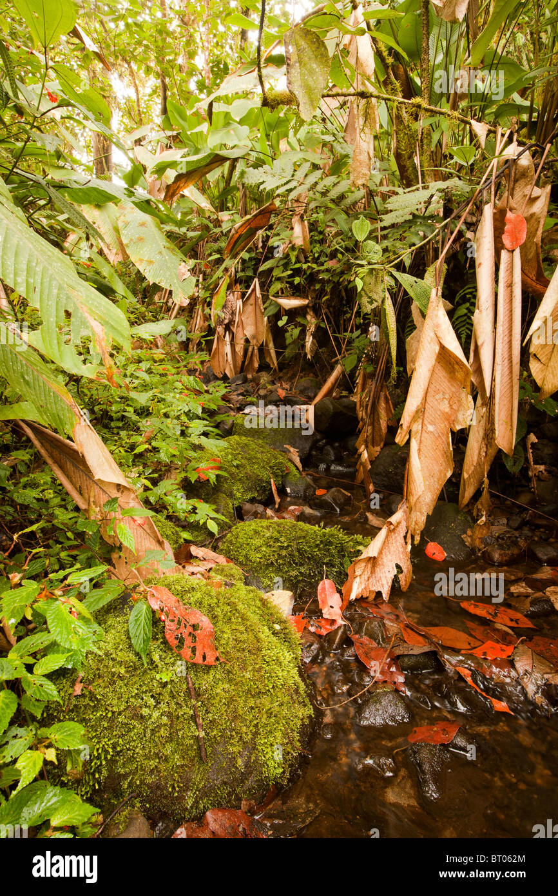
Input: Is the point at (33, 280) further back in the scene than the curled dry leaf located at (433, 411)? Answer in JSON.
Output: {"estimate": false}
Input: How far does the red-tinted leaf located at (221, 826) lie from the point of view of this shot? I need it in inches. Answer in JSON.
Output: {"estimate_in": 42.6}
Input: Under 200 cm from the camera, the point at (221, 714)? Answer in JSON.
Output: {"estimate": true}
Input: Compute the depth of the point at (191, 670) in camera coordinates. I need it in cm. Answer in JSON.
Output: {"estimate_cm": 120.9}
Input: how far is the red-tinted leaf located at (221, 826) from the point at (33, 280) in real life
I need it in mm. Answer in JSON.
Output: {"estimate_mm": 1153}
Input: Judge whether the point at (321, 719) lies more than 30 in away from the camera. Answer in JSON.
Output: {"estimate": true}
